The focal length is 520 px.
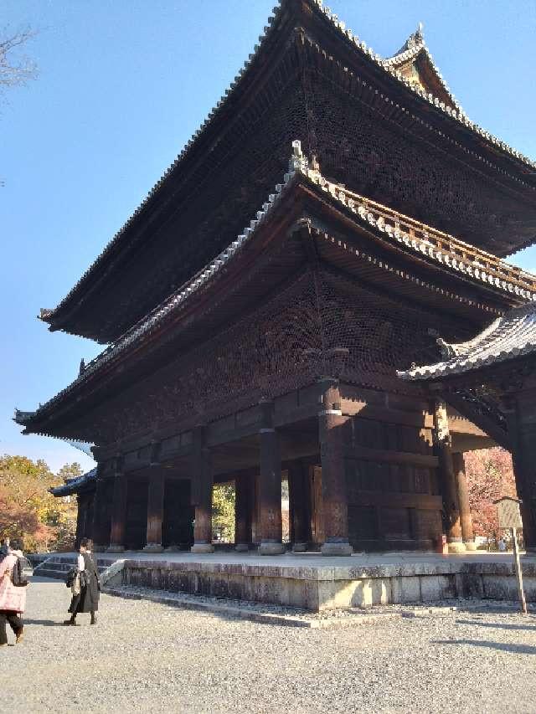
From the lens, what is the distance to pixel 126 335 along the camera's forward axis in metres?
18.2

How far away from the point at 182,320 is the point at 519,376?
695 centimetres

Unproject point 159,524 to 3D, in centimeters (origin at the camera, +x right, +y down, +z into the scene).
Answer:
(-333, 514, 1591)

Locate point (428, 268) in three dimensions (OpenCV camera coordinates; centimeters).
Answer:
(300, -166, 969)

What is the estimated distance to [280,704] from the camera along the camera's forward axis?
345cm

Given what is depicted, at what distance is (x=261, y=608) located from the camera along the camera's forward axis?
7242 mm

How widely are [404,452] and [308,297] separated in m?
4.00

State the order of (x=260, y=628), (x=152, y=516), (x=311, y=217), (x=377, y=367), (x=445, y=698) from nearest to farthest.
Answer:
1. (x=445, y=698)
2. (x=260, y=628)
3. (x=311, y=217)
4. (x=377, y=367)
5. (x=152, y=516)

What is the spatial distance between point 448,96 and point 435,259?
32.0 feet

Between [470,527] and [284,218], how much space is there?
367 inches

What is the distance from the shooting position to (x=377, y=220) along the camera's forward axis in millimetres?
8680

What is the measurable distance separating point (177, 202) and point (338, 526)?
9904mm

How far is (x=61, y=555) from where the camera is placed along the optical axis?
63.7 feet

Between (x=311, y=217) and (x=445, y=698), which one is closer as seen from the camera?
(x=445, y=698)

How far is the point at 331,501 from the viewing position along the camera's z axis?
963cm

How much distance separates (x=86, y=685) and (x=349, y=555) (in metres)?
6.16

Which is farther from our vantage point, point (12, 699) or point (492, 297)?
point (492, 297)

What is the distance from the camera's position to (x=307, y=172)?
25.3ft

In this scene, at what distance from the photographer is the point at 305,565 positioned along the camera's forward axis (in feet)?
24.2

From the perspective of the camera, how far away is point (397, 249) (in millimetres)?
8992

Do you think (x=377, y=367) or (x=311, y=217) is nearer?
(x=311, y=217)

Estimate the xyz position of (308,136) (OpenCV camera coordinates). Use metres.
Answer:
(0.90, -4.88, 11.48)

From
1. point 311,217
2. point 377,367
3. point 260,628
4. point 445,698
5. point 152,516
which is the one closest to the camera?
point 445,698
